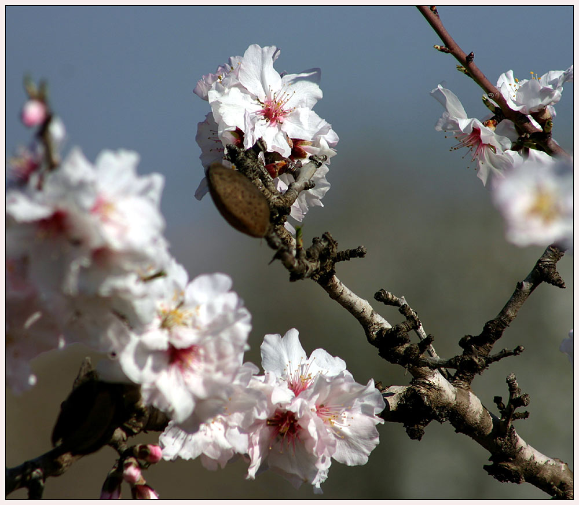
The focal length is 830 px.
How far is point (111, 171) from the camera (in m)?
0.228
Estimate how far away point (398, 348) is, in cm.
34.1
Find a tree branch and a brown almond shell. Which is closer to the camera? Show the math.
Tree branch: pixel (488, 85), depth ≈ 34.9 cm
Brown almond shell: pixel (238, 200), depth ≈ 27.6 cm
Compare the depths: 27.6 < 34.9
Closer to the camera: brown almond shell
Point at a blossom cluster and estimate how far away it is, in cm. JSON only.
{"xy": [165, 326], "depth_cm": 25.6}
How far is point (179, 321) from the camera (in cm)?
25.8
